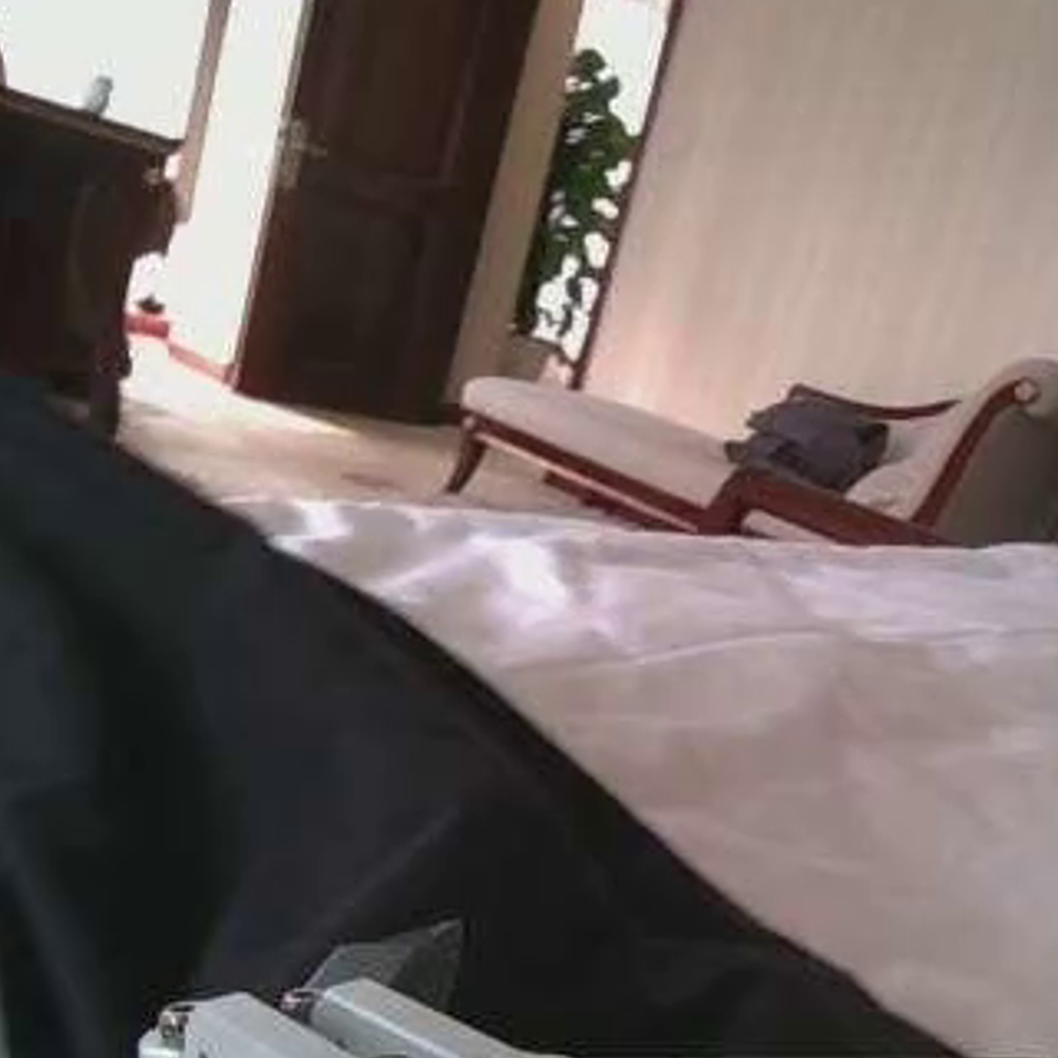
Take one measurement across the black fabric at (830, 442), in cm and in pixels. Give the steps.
Physical span ≈ 38.6 cm
Opposite edges: (750, 419), (880, 457)
Span in the image = √((880 − 750)² + (457 − 419)²) = 135 px
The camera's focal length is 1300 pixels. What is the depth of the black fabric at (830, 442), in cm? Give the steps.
Distance from the camera = focal length × physical span ÷ span in the image = 1300 × 38.6 ÷ 135 = 371.7 cm
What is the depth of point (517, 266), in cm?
539.7
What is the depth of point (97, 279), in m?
3.260
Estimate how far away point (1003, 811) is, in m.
0.559
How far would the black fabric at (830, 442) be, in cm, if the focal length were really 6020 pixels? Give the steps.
Distance from the camera = focal length × physical span ÷ span in the image = 6020 × 38.6 ÷ 135 = 1721.3 cm
